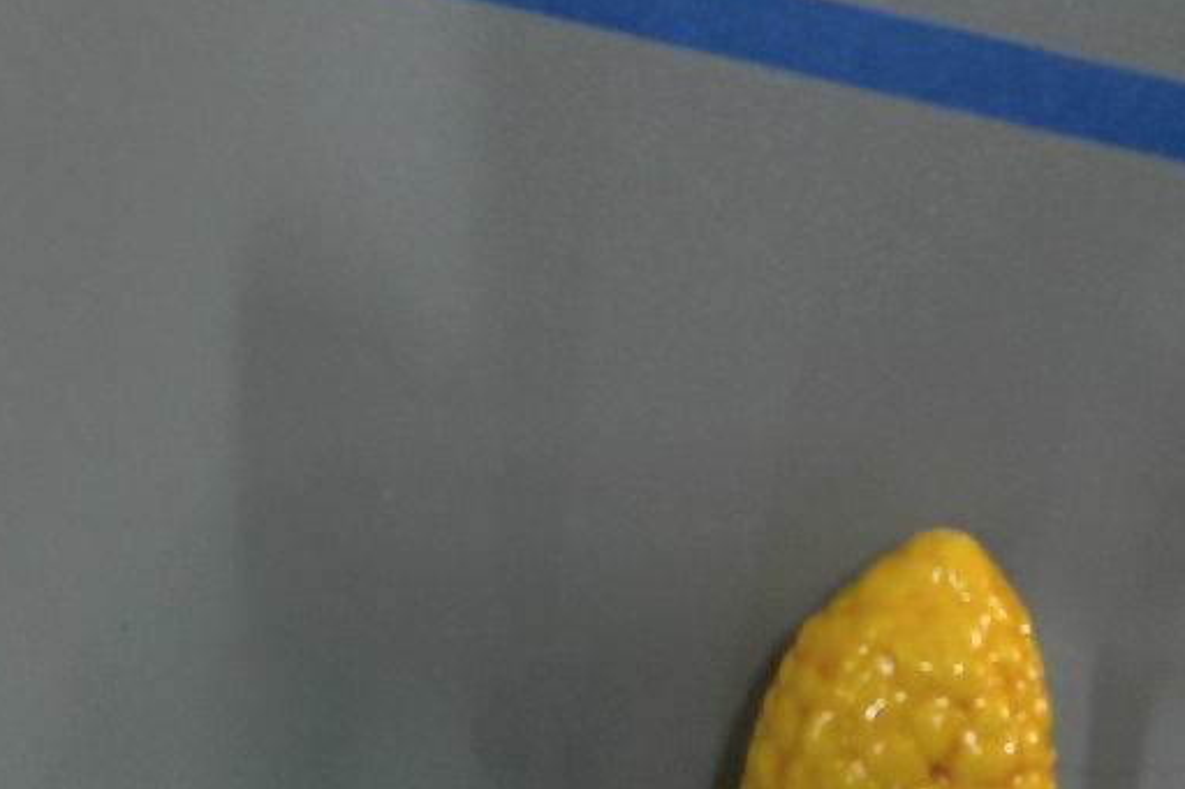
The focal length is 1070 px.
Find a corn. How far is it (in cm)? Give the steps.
Pixel: (903, 750)
Edges: (767, 697), (1047, 697)
Size in the image = 1047 - 767 = 280 px
Actual size ≈ 3.6 cm
Depth = focal length · actual size / size in the image = 1070 · 3.6 / 280 = 13.8 cm
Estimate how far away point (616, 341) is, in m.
0.149
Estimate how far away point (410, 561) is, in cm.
15.7
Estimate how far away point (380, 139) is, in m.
0.145
